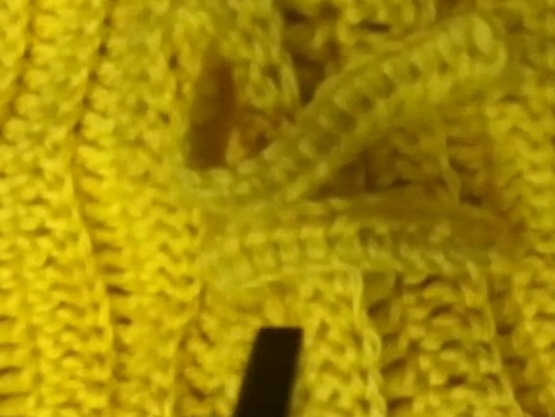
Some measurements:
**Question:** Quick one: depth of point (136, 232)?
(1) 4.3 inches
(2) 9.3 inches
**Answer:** 2

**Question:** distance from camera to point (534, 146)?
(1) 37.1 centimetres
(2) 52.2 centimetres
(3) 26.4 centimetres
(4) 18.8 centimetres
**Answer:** 4

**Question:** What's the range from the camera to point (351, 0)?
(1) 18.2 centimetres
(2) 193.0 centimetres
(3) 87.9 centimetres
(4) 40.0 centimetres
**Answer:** 1

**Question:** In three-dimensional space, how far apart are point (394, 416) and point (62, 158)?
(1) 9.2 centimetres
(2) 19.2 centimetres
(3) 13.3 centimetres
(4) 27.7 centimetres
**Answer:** 1

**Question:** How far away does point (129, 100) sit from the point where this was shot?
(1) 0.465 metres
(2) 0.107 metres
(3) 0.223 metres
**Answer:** 3

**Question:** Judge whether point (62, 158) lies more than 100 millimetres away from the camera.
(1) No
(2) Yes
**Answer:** 2

